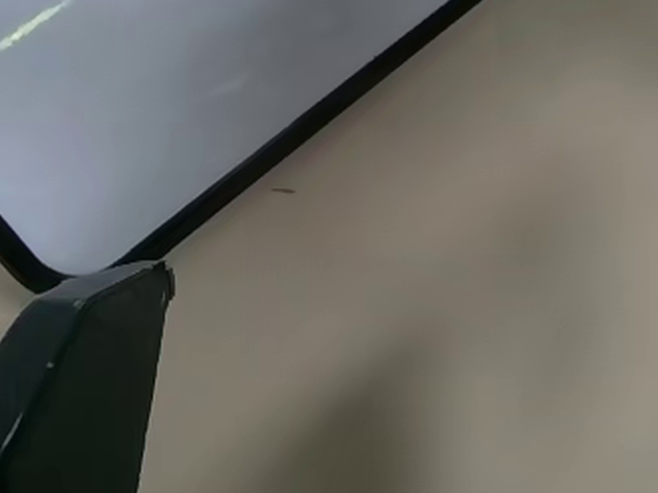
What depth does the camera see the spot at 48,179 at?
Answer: About 0.127 m.
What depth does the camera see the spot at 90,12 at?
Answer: About 0.129 m.
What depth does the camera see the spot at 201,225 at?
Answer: About 0.140 m.
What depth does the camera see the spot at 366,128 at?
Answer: About 0.157 m.
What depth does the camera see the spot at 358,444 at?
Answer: About 0.139 m.
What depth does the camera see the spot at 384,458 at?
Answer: About 0.140 m.
